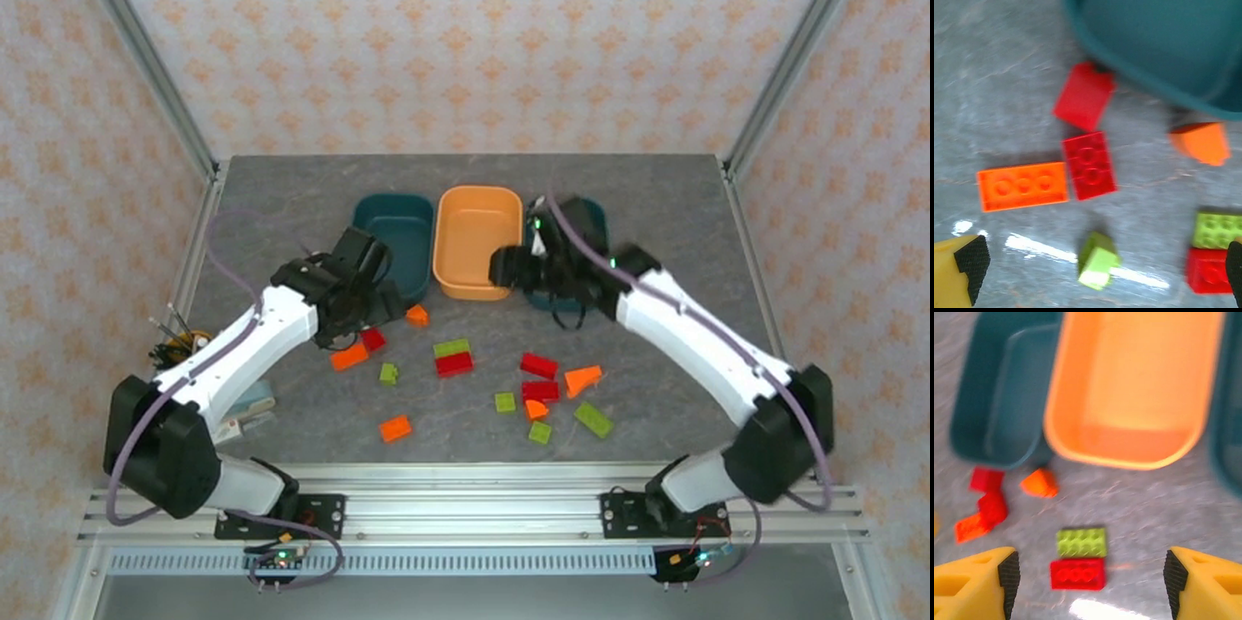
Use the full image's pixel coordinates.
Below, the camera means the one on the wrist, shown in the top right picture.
How wide is the long orange brick at 1022,185 where the fingers would close on it? Tell me briefly.
Answer:
That'd be about 3.3 cm.
Okay, and how long is the long orange brick at 1022,185? Tell me briefly.
Answer:
About 6.5 cm, I think.
What is the distance between the camera and the red brick at 1088,165? Tell me briefly.
Answer:
19.0 cm or so.
